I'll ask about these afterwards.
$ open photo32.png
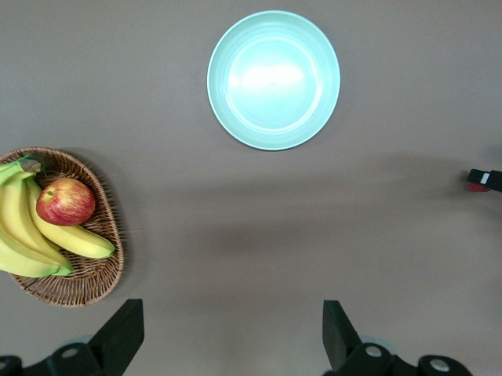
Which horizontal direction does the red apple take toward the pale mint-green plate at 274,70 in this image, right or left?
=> Right
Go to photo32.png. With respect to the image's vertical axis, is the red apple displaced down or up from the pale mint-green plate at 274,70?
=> Down
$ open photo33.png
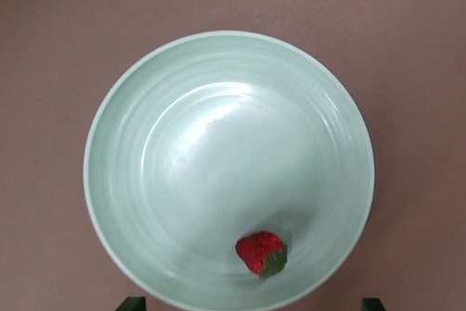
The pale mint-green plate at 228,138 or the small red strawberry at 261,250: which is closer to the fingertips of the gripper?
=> The small red strawberry
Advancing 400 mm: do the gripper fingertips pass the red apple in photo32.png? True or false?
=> True
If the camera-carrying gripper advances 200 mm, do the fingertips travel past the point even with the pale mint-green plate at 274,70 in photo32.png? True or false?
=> False
